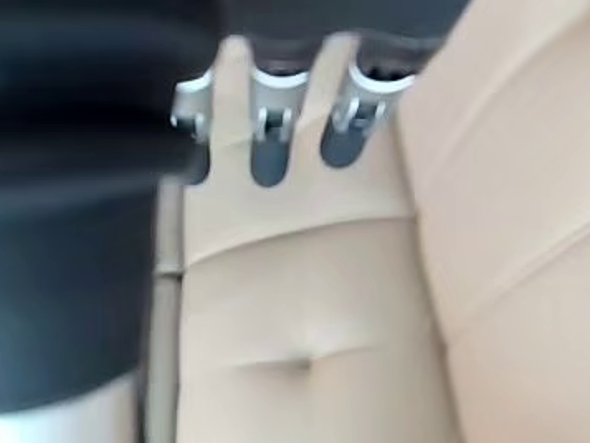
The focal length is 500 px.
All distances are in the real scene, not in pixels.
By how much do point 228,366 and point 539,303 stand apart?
1.250 feet

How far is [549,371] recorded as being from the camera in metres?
0.475

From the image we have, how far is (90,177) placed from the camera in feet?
0.193

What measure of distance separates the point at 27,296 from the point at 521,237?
52.6 cm

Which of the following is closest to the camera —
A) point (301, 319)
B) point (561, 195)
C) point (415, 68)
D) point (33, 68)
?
point (33, 68)

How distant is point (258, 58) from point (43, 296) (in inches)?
3.41

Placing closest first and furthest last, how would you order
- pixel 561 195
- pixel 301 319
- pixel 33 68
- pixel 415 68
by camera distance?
pixel 33 68 < pixel 415 68 < pixel 561 195 < pixel 301 319

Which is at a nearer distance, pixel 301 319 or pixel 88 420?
pixel 88 420

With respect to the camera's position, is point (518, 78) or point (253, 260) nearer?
point (518, 78)

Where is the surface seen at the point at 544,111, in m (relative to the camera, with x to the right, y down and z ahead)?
(0.218, -0.094, 0.521)

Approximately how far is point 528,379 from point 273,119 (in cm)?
44.1

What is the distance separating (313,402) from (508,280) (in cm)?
25.5

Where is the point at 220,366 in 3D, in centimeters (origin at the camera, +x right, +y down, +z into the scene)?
(-10.3, 20.7, 68.6)

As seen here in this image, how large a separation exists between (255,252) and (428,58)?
2.174ft

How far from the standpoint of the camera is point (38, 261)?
0.060m

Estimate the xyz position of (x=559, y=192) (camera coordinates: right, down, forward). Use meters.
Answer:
(0.222, -0.020, 0.490)

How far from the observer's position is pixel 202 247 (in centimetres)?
81.7

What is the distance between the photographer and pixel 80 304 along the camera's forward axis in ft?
0.212

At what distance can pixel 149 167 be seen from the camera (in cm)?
6.5

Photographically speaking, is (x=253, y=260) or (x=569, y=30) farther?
(x=253, y=260)

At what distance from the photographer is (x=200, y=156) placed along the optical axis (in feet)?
0.251

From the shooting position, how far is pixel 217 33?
0.073 m

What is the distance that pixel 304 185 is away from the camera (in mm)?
805
